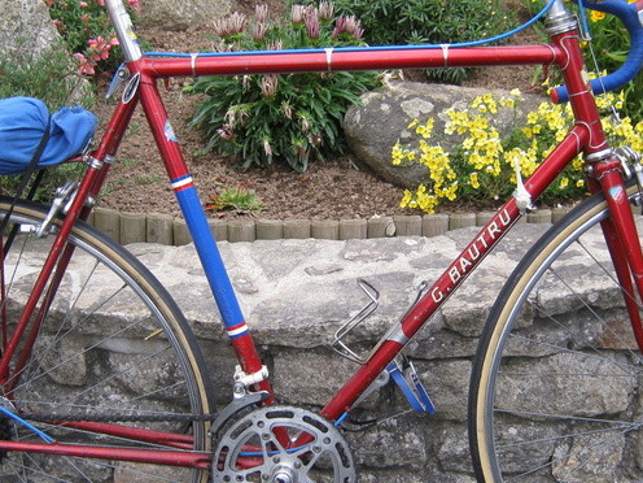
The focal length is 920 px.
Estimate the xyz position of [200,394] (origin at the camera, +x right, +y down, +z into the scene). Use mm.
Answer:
(-297, 373, 2267)

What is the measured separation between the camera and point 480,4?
12.7 ft

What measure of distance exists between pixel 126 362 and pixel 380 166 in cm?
121

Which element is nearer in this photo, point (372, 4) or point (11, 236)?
point (11, 236)

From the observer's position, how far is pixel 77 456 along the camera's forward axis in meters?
2.29

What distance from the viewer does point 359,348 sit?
2.51m

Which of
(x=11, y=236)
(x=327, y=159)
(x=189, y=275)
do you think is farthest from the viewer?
(x=327, y=159)

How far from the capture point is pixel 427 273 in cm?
268

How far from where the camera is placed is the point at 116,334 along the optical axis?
252cm

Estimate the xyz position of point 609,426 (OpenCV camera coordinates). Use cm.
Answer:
(85, 55, 273)

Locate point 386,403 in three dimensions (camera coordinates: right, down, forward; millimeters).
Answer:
(183, 451, 2584)

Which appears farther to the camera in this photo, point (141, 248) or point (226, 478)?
point (141, 248)

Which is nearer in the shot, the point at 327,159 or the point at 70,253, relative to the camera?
the point at 70,253

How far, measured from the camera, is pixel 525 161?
9.47 ft

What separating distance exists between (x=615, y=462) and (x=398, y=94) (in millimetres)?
1464

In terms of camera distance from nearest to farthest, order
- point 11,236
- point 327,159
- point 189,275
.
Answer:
point 11,236 < point 189,275 < point 327,159

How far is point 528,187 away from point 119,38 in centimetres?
99

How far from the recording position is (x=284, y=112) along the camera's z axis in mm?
3230

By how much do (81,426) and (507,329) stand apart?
108cm

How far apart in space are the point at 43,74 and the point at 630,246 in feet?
6.89

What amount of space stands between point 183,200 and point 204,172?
125 centimetres

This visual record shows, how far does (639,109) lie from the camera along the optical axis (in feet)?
11.3

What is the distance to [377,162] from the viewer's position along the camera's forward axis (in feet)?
10.9
